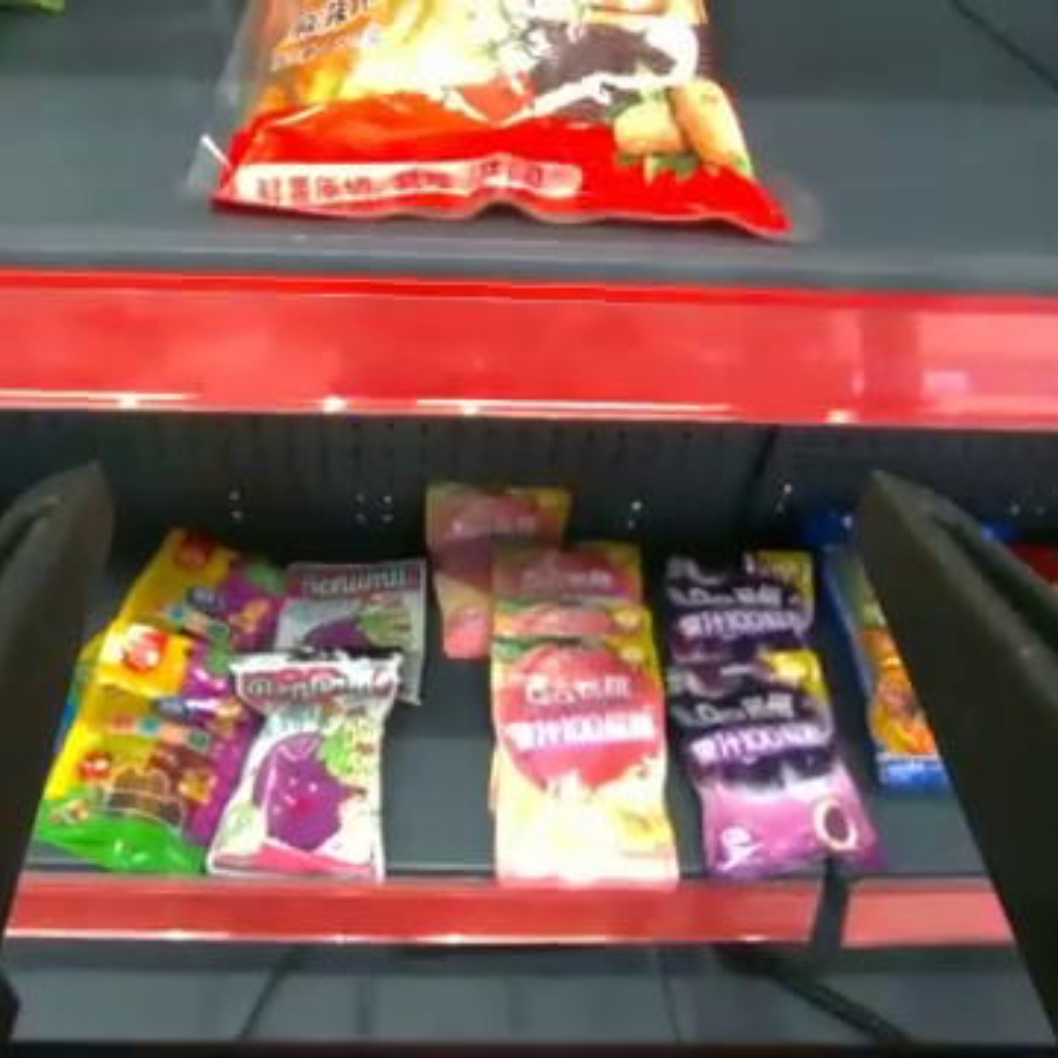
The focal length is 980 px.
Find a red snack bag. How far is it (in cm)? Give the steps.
Location: (489, 133)
Edges: (241, 96), (738, 119)
Size in the image = √((738 − 241)² + (119 − 96)²) = 498 px
Actual size ≈ 15.3 cm
Depth = focal length × actual size / size in the image = 980 × 15.3 / 498 = 30.1 cm
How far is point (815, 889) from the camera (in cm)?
58.9
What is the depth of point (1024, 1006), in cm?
92.7
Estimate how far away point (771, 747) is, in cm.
63.4
